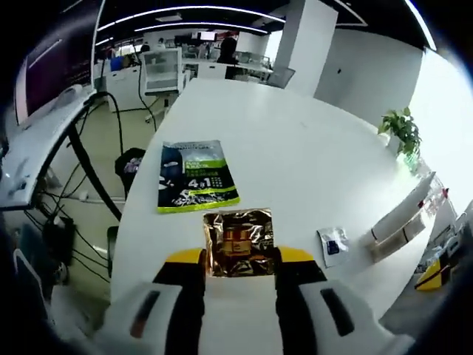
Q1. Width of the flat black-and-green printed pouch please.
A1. About 12.0 cm

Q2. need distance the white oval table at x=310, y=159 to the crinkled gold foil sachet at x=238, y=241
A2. About 30.2 cm

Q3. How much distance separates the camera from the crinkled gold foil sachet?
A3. About 11.3 cm

